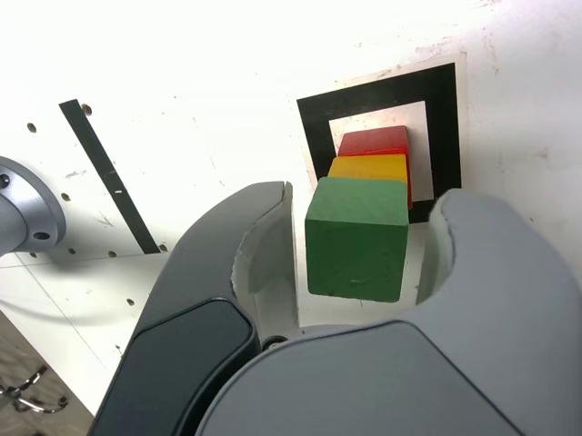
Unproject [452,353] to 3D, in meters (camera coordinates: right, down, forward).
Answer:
(0.026, 0.021, 0.055)

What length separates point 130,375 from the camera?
0.206ft

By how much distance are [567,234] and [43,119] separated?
41.2cm

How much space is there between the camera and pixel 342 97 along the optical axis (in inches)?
9.05

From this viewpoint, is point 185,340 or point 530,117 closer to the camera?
point 185,340

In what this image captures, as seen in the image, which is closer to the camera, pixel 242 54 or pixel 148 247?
pixel 242 54

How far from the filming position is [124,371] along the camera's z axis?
0.064m

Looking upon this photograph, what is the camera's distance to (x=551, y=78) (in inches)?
7.81

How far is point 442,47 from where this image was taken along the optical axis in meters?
0.203

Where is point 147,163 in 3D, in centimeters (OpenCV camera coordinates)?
(-11.6, -4.5, 29.3)

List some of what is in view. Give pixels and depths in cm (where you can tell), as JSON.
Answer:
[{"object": "yellow cube", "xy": [368, 167], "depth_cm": 18.7}, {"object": "red cube", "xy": [373, 140], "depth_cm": 21.9}, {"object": "green cube", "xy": [355, 238]}]

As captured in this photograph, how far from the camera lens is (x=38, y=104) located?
0.943 ft

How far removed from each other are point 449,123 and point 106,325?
1.419 feet

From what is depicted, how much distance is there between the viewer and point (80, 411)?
2.246 meters

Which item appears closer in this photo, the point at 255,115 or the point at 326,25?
the point at 326,25

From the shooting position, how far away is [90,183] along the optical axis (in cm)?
31.9

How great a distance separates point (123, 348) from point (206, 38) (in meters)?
0.394

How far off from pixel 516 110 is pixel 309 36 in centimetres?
13.2
